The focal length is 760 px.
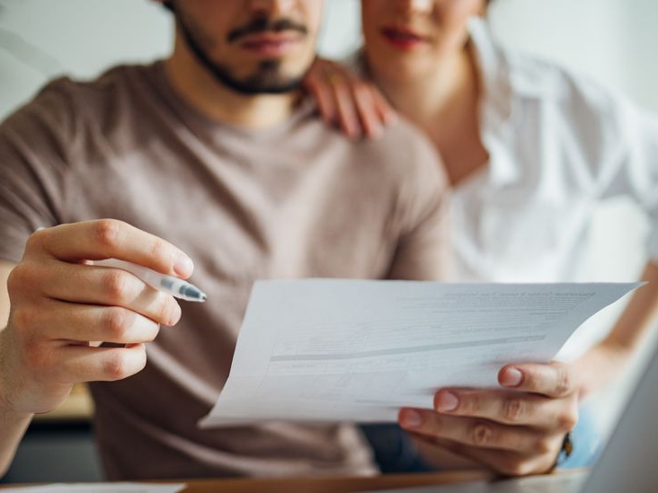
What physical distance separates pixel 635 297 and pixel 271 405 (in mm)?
1053

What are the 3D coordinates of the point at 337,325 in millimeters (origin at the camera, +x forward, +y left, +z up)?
(520, -6, -54)

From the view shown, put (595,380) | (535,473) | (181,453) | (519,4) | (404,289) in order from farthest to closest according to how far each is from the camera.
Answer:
1. (519,4)
2. (595,380)
3. (181,453)
4. (535,473)
5. (404,289)

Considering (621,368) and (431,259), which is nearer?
(431,259)

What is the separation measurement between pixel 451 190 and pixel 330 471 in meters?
0.57

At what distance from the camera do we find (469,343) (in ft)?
1.87

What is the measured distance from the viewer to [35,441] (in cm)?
184

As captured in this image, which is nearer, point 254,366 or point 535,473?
point 254,366

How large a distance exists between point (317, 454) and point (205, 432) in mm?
157

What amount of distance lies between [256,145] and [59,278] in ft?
1.78

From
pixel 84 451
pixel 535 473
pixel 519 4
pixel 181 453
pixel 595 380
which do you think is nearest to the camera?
pixel 535 473

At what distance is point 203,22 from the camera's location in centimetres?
100

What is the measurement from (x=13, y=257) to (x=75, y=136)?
197mm

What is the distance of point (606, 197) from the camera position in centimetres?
147

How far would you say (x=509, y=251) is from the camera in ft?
4.59

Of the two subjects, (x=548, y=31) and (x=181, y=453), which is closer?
(x=181, y=453)

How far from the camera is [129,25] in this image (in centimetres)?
214

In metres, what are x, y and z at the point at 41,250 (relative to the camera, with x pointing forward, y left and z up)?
(0.53, 0.20, 0.00)

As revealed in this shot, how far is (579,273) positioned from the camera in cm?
159

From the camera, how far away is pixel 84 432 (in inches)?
74.2

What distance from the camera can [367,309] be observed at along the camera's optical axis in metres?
0.51

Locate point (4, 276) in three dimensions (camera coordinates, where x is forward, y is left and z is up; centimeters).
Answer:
(80, 34, -3)

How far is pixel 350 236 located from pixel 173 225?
242 mm
